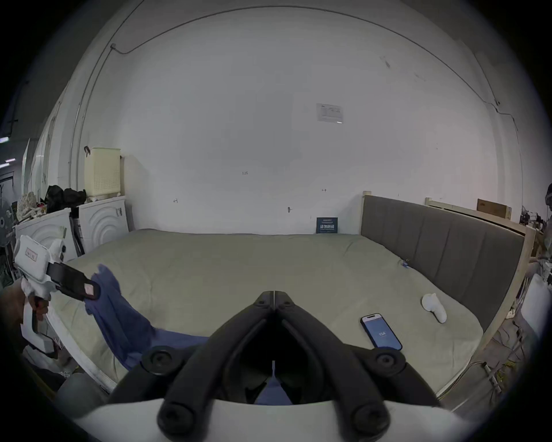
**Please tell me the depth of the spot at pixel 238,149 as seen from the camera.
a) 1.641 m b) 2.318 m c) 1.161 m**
c)

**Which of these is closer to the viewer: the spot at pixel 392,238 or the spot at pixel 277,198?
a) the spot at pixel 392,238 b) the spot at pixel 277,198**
a)

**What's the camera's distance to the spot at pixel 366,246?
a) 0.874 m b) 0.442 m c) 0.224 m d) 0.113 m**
a)

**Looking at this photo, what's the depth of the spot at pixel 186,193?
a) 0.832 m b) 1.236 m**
b)

